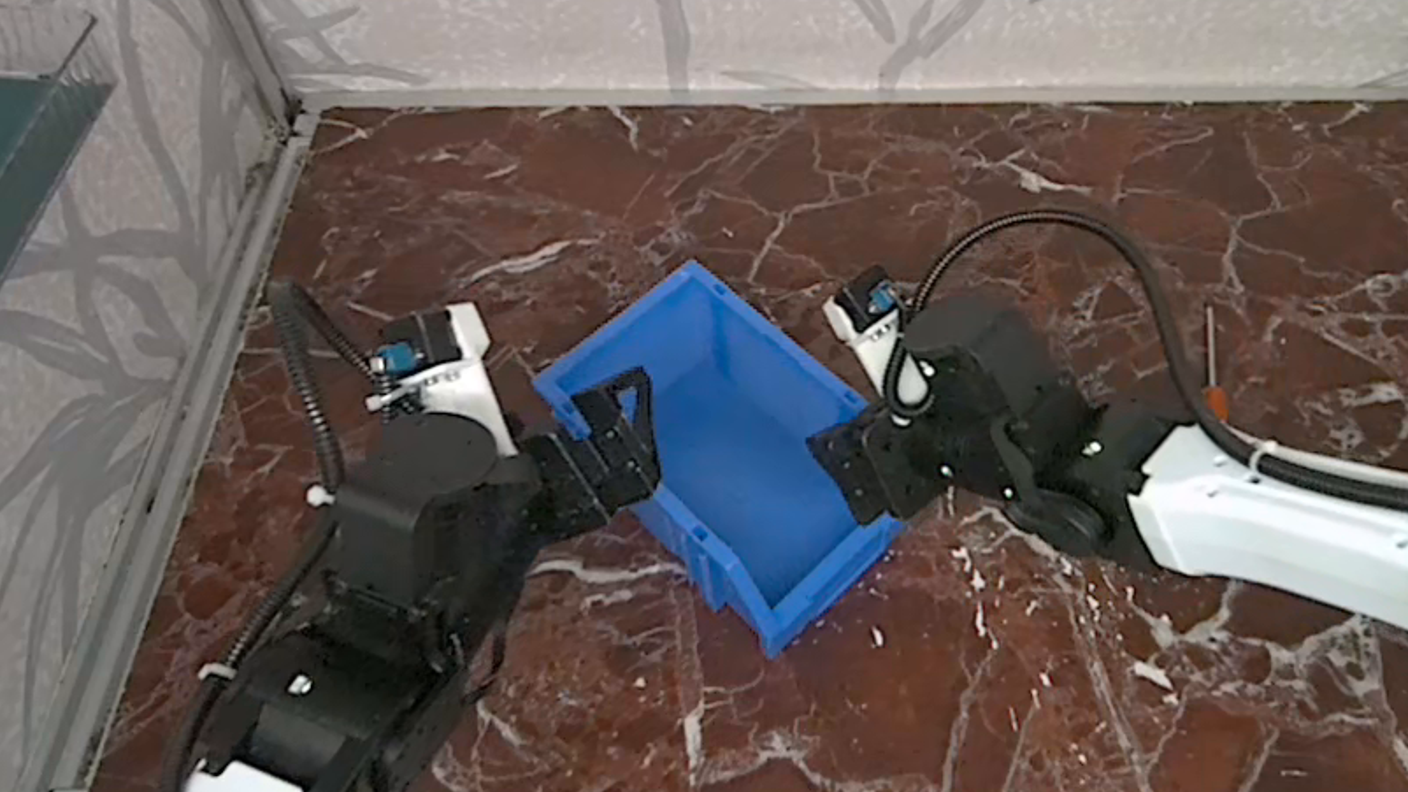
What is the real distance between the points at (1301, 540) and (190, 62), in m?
1.00
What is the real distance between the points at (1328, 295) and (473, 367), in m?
0.74
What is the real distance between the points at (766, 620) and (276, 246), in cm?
57.7
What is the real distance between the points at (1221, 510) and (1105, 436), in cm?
8.4
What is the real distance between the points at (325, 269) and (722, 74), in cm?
40.4
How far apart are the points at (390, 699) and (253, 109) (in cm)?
84.3
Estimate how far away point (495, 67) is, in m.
1.25
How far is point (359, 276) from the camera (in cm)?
110.8
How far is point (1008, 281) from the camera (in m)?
1.10
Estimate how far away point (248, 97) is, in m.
1.23
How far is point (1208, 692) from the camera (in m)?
0.88
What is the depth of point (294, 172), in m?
1.21
